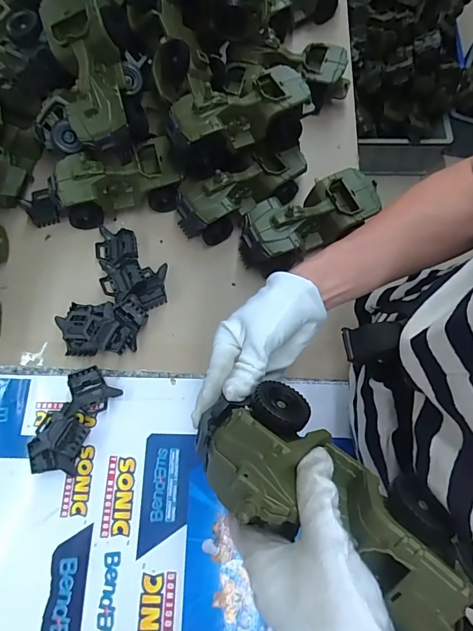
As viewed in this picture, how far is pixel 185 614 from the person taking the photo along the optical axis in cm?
43.6

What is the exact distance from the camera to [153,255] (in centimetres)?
58.3

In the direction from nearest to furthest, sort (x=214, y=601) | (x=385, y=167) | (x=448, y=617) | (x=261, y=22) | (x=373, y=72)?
(x=448, y=617)
(x=214, y=601)
(x=261, y=22)
(x=373, y=72)
(x=385, y=167)

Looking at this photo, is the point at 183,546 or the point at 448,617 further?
the point at 183,546

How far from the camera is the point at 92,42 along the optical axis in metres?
0.489

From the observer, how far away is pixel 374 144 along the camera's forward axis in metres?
1.295

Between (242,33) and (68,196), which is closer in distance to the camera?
(68,196)

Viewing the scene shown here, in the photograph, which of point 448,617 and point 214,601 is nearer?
point 448,617

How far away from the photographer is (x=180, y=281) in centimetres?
56.1

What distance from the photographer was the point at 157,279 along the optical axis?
55.5 centimetres

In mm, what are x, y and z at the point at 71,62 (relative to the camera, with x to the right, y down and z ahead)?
(-206, -317, 507)

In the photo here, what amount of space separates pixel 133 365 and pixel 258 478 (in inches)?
11.62

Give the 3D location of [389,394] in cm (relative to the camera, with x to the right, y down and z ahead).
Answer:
(13.4, 6.9, 35.4)

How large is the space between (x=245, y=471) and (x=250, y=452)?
13 mm

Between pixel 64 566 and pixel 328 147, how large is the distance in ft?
2.181

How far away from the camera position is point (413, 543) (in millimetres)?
234

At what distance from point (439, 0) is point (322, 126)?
112.5 centimetres

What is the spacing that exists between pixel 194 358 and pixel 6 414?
0.241 m

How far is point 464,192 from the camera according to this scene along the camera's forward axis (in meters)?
0.338

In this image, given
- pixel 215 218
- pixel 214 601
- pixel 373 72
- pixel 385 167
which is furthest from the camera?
pixel 385 167

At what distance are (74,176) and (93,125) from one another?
0.068 meters

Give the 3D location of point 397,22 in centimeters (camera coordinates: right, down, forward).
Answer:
(48.7, -88.3, 122.5)

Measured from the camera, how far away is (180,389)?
512 mm
